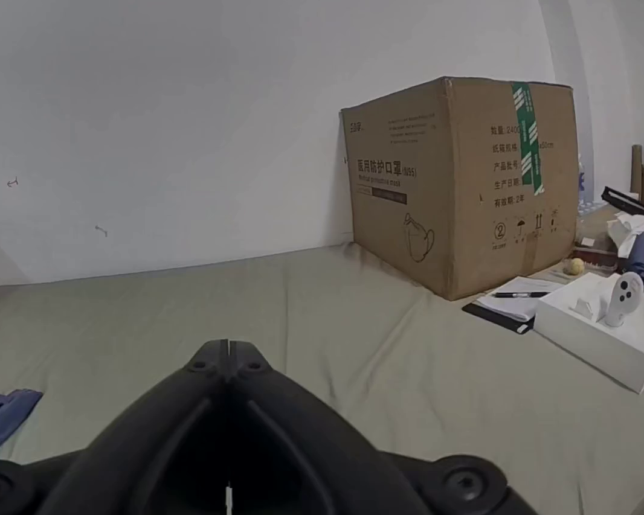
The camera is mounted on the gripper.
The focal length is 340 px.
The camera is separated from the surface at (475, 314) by 712 mm.
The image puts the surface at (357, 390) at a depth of 515 mm.
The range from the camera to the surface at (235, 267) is 1112 mm.
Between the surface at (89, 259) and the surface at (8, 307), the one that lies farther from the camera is the surface at (89, 259).
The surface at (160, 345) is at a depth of 637 mm.
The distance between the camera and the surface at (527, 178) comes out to 781 mm.
